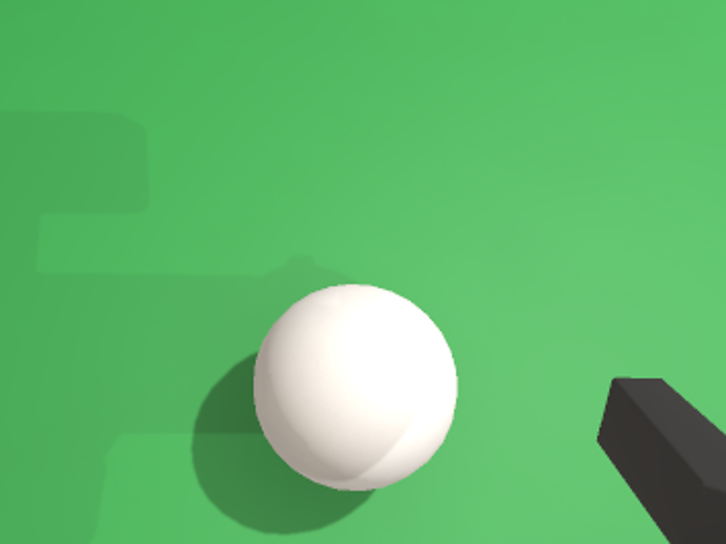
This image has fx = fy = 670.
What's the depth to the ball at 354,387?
about 18.8 cm
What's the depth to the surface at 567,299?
about 28.6 cm
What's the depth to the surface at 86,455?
about 22.9 cm
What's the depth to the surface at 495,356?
about 27.0 cm
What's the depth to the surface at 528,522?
about 24.5 cm
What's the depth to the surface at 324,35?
about 32.8 cm
